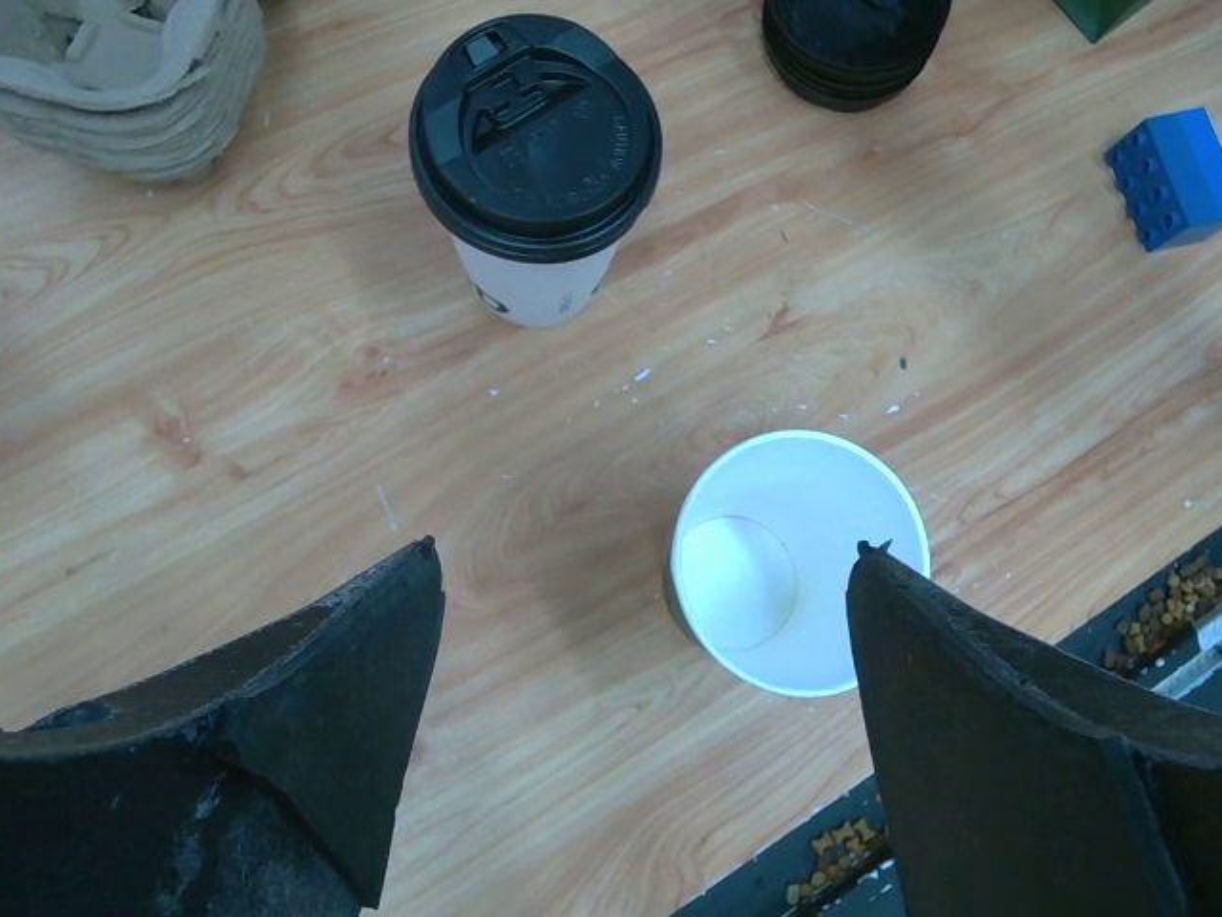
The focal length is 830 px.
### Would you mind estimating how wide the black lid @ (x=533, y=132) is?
0.086 m

